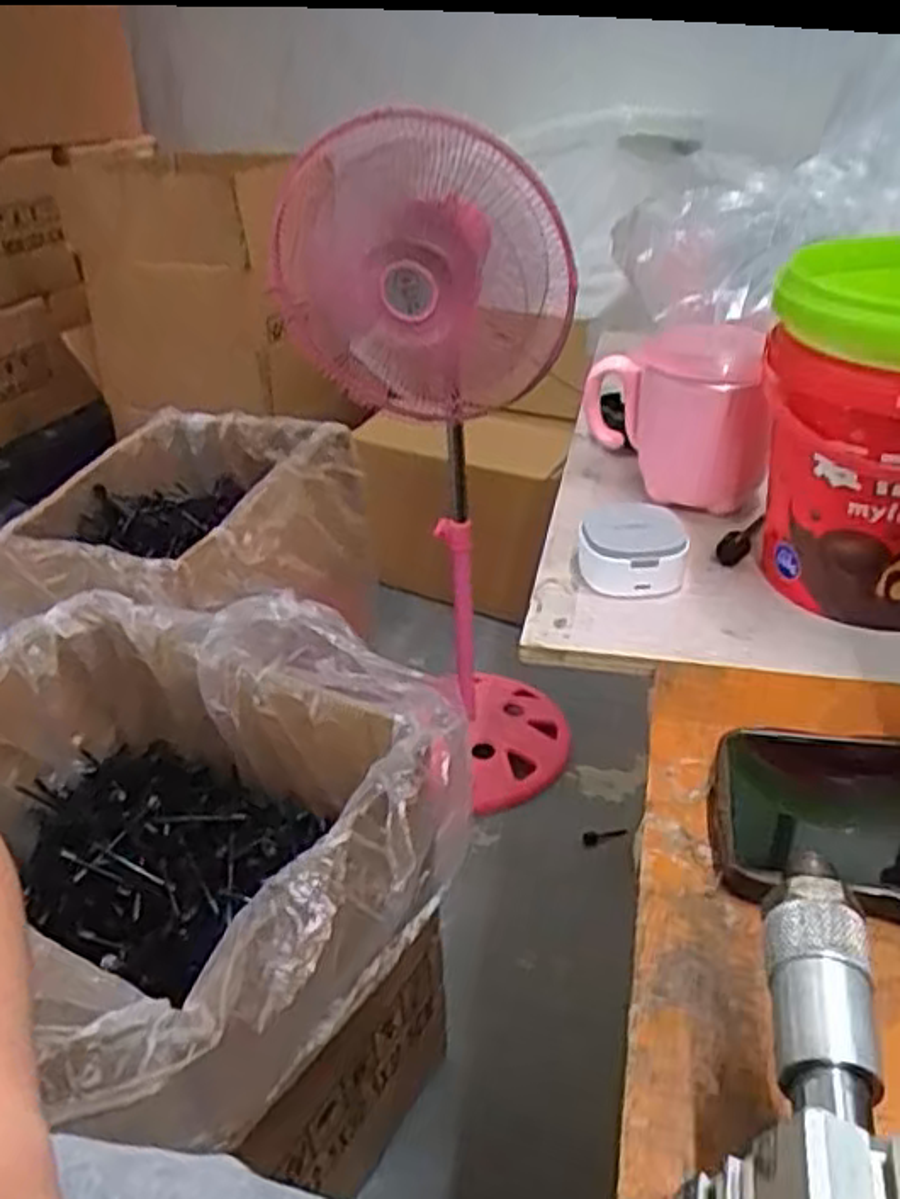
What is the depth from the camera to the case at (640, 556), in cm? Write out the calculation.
Edges: (576, 552), (689, 551)
Physical size across the line of sight ~ 6.0 cm
Apparent size = sqrt((689 - 576)**2 + (552 - 551)**2) = 113 px
Focal length ~ 950 px
Distance = focal length * physical size / apparent size = 950 * 6.0 / 113 = 50.4 cm
